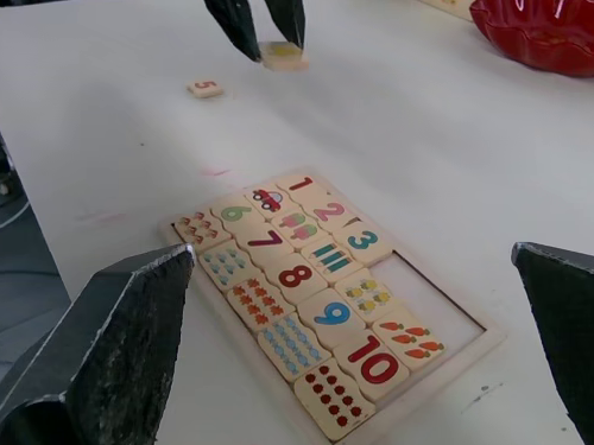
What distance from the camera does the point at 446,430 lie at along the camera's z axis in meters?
0.22

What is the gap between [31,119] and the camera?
17.70 inches

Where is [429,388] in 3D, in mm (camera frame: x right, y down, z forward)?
(69, 86, 237)

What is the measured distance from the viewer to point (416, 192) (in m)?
0.36

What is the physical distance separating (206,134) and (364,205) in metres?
0.17

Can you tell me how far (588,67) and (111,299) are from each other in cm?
58.6

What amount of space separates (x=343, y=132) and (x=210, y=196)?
143 millimetres

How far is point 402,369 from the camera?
24.4 centimetres

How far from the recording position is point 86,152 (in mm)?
408

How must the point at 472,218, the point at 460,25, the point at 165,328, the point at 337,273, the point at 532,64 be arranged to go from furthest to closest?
the point at 460,25
the point at 532,64
the point at 472,218
the point at 337,273
the point at 165,328

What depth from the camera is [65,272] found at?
0.999 feet

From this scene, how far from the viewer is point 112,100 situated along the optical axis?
476 millimetres

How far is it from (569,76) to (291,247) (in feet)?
1.37

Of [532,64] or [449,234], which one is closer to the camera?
[449,234]

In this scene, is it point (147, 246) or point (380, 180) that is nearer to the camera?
point (147, 246)

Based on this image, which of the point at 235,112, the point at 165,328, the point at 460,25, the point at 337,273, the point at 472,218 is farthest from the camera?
the point at 460,25

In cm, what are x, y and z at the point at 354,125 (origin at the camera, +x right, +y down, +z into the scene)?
(5.5, -9.1, 43.9)

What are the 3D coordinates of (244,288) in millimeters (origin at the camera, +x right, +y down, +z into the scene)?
(-32, 41, 287)

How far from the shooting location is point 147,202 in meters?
0.36

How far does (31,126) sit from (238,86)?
0.663ft

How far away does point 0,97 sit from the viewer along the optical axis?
0.48 meters

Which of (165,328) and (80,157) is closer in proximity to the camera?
(165,328)

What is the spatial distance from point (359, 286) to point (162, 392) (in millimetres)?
214
